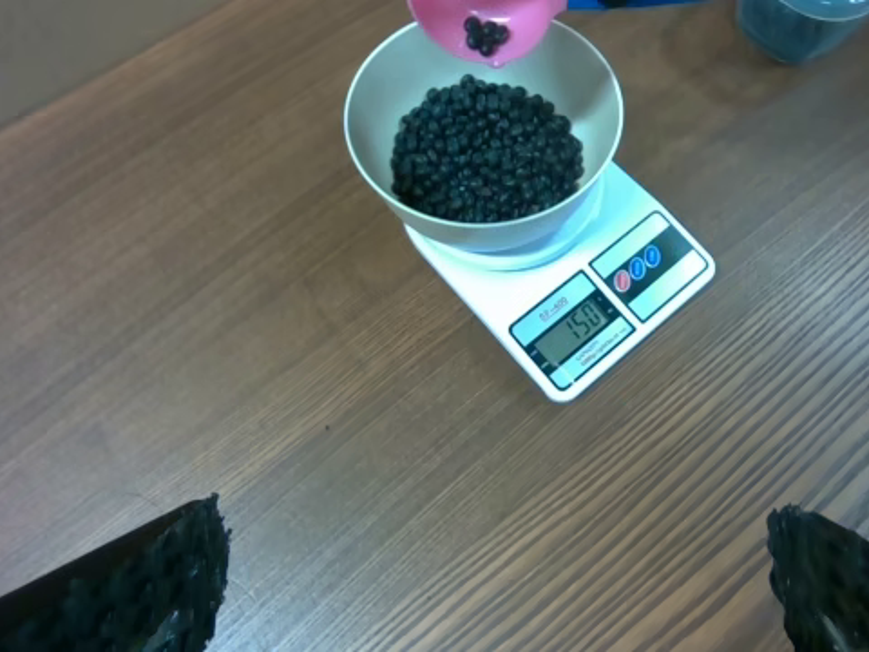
The display located at (585, 319): nearer than 200 mm to the end effector's fingertips? Reply YES or NO. -> NO
alignment move for the bowl located at (565, 73)? Roughly is fine. -> right: 36 mm, up: 52 mm
how far ahead of the gripper tips is the bowl located at (565, 73) along its axis
Roughly is fine. -> 361 mm
